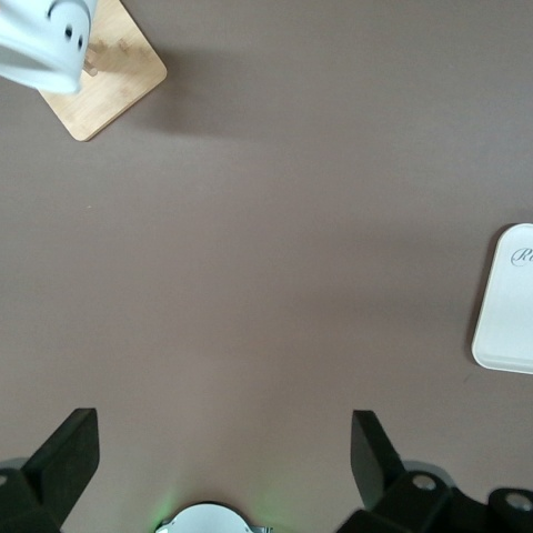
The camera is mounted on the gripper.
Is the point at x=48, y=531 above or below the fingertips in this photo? Below.
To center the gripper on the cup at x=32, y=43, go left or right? Left.
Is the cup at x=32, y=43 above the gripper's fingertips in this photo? Yes.
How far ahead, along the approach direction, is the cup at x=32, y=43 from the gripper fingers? 163 mm.
